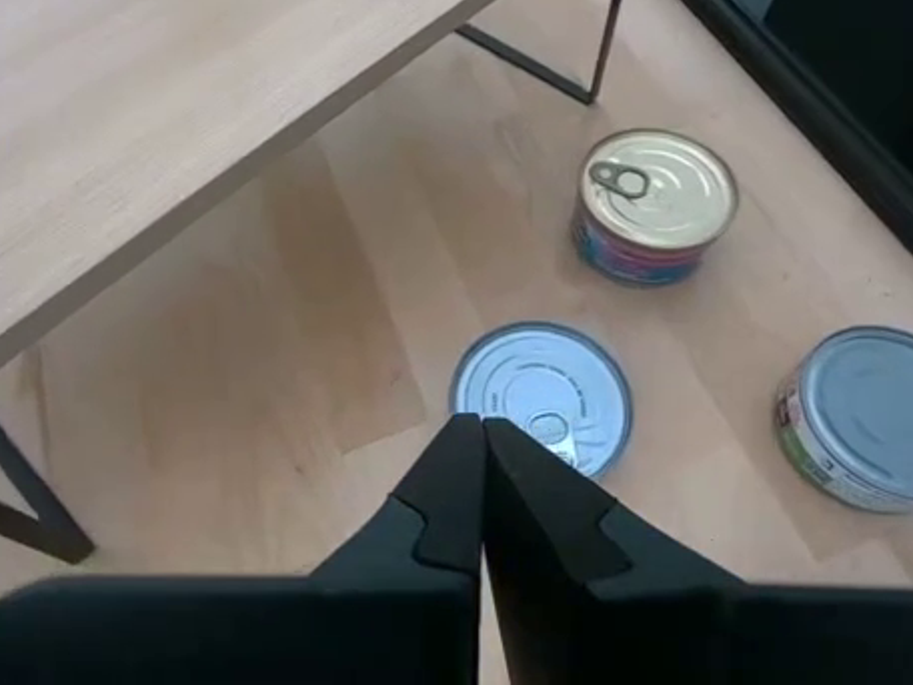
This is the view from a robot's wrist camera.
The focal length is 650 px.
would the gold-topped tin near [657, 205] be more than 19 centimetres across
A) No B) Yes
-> A
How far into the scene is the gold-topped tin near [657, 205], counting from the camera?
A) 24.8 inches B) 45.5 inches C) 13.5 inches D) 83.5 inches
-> C
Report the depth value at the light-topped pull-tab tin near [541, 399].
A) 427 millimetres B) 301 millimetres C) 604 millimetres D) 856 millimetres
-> B
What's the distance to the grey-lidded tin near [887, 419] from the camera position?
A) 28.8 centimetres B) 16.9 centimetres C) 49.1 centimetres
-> A
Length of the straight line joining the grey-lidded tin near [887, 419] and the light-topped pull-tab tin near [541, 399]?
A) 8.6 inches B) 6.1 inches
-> B
